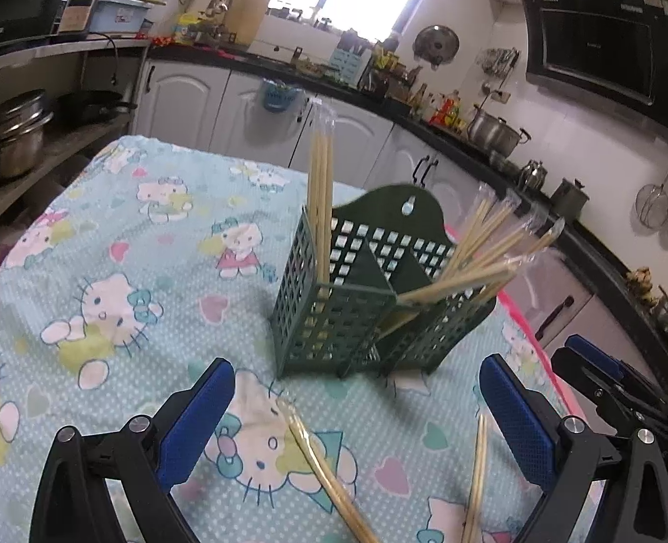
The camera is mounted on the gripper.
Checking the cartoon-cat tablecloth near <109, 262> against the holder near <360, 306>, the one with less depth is the holder.
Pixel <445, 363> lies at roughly 32.4 centimetres from the camera.
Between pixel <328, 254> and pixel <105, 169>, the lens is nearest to pixel <328, 254>.
